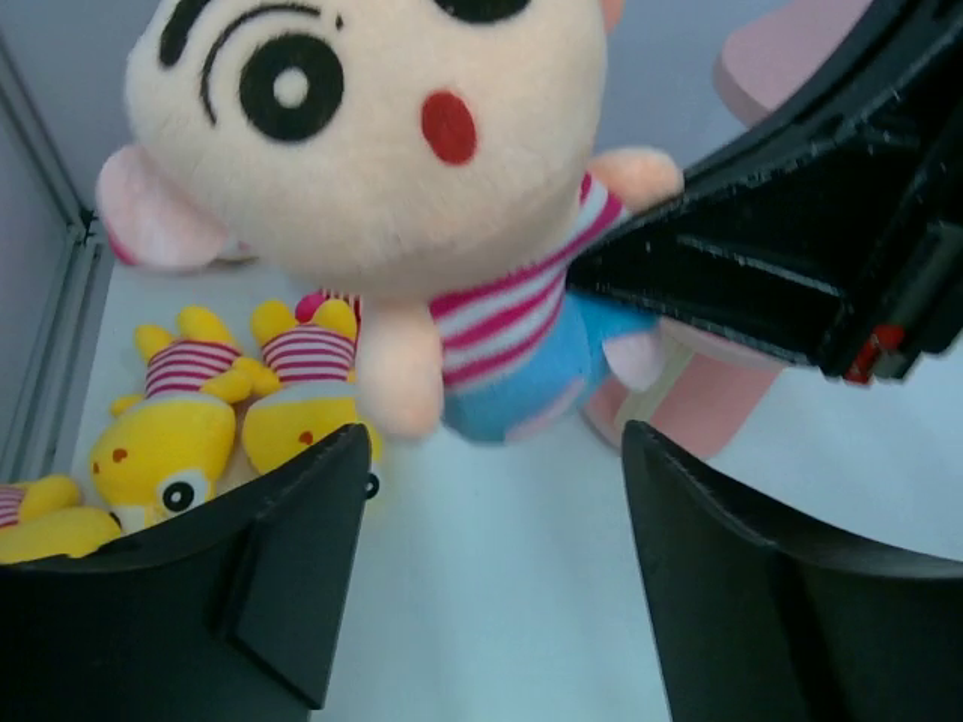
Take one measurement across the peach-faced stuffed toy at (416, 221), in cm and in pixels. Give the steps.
Actual span ≈ 13.1 cm
Edges: (106, 221), (620, 221)
Span in pixels = 620 − 106 = 514 px
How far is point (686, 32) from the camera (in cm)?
70.9
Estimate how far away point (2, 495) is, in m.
0.448
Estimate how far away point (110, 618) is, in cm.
5.2
